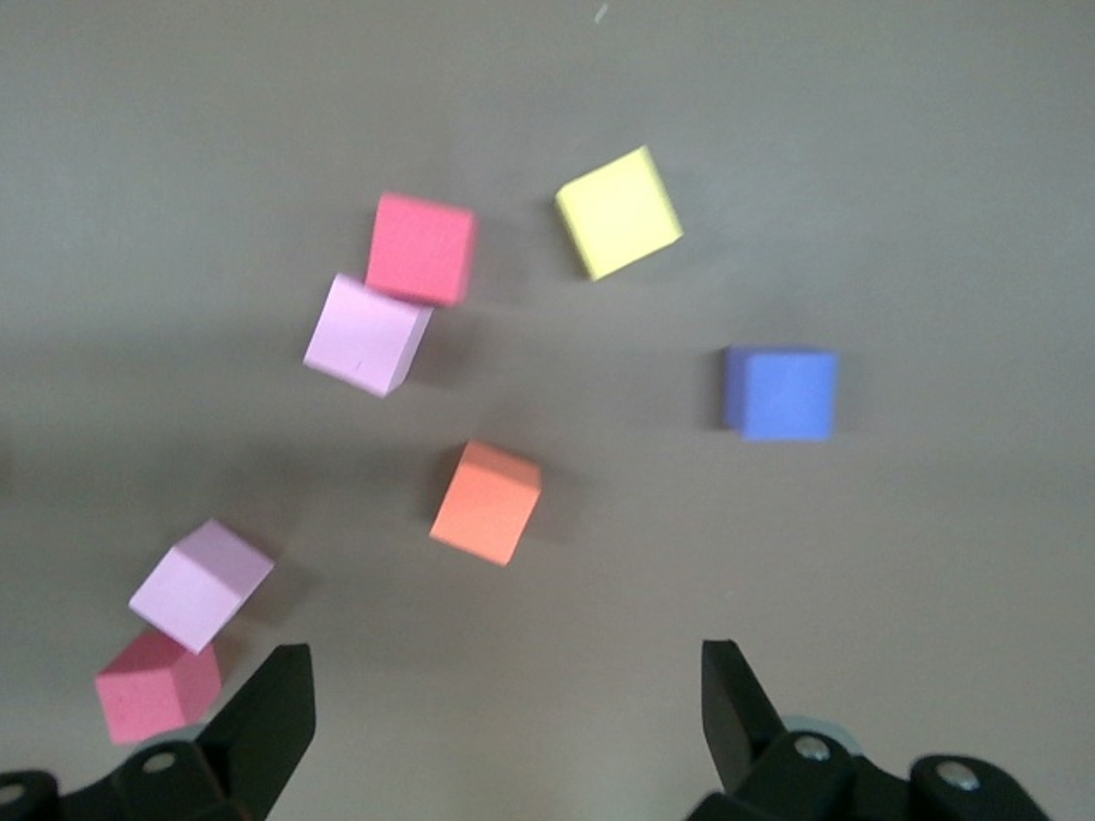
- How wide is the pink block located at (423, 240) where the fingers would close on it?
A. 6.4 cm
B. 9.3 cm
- A. 6.4 cm
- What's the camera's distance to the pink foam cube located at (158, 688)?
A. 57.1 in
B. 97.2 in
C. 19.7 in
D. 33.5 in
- C. 19.7 in
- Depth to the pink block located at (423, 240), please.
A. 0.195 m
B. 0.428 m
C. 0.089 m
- B. 0.428 m
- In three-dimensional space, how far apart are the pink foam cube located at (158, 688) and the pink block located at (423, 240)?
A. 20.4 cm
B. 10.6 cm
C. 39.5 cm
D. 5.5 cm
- C. 39.5 cm
